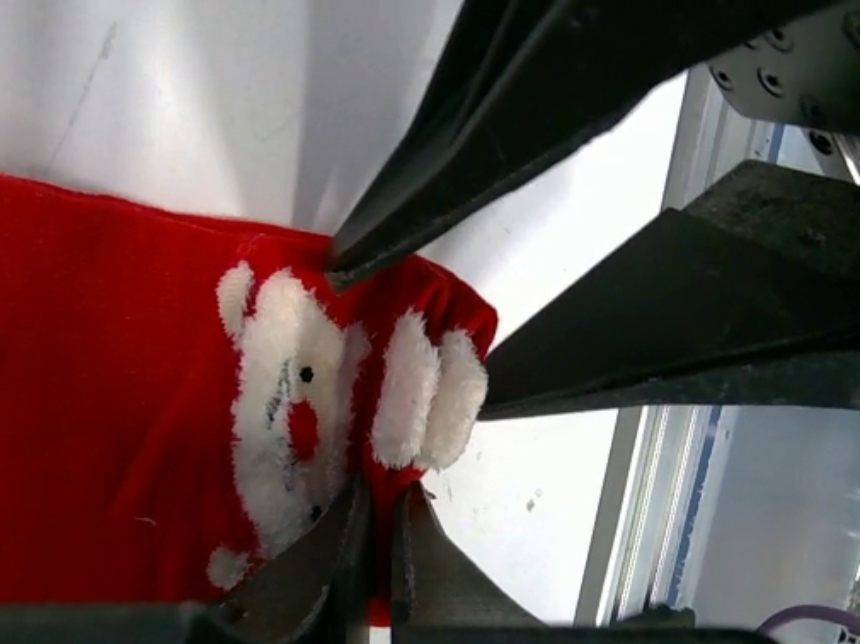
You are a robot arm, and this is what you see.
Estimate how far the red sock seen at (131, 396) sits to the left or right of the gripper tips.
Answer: 4.2 centimetres left
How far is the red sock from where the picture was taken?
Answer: 11.3 centimetres
